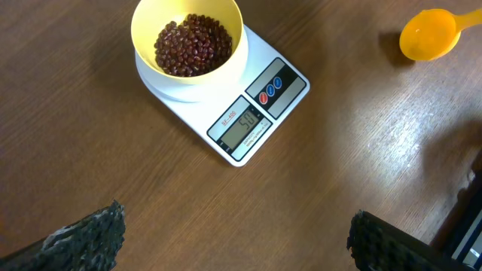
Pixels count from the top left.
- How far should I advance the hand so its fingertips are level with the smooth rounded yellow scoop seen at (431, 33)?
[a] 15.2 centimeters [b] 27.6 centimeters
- [b] 27.6 centimeters
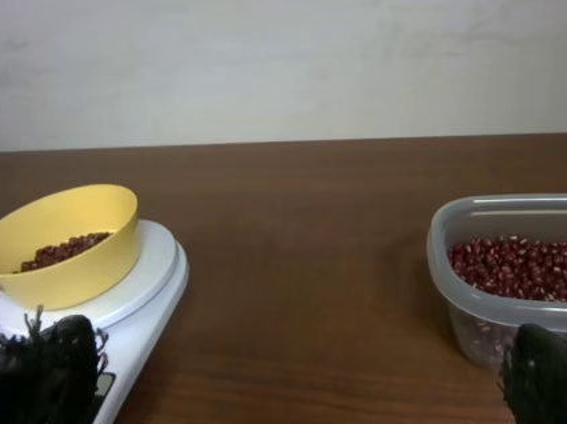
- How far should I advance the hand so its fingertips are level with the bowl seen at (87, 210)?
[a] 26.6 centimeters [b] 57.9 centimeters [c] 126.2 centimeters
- [a] 26.6 centimeters
